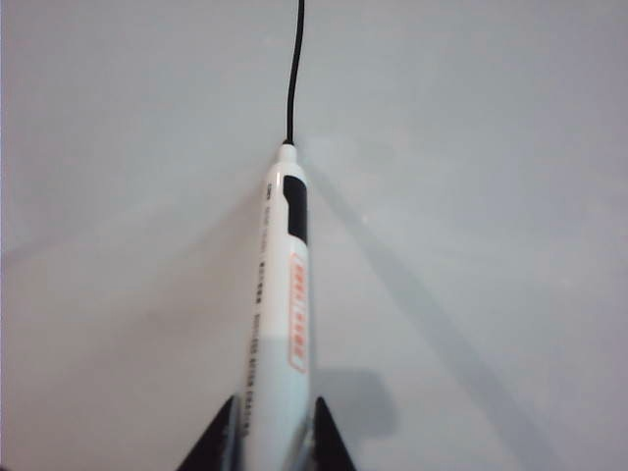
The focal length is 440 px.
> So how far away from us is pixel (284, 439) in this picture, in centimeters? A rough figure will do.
9cm
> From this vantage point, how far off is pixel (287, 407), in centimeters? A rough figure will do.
9cm
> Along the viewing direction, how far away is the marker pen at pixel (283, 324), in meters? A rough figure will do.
0.11m
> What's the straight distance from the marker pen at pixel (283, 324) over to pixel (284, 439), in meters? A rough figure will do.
0.03m
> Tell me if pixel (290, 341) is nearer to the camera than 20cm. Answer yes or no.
yes
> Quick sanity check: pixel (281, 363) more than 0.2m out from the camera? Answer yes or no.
no
